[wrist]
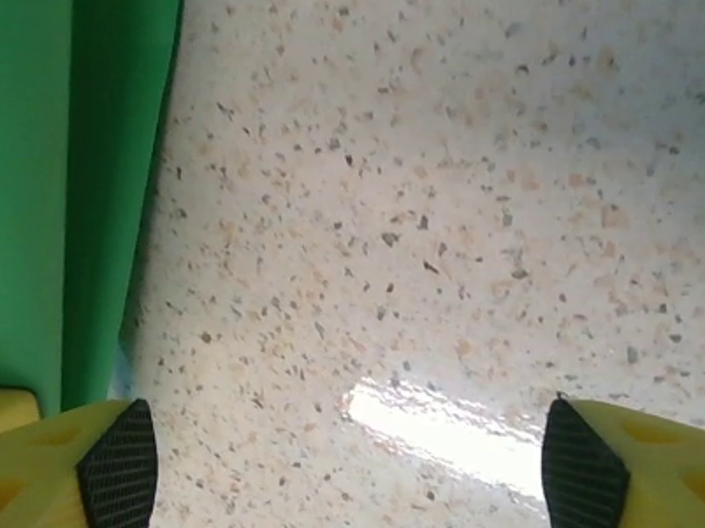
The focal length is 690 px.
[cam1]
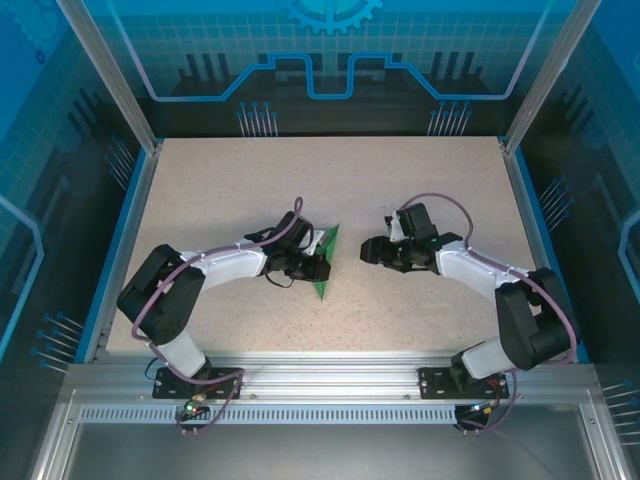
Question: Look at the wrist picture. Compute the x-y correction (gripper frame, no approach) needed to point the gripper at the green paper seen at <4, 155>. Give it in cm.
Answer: Jog 7.1 centimeters to the left and 1.3 centimeters up.

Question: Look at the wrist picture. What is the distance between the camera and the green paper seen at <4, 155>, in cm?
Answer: 14.3 centimeters or so.

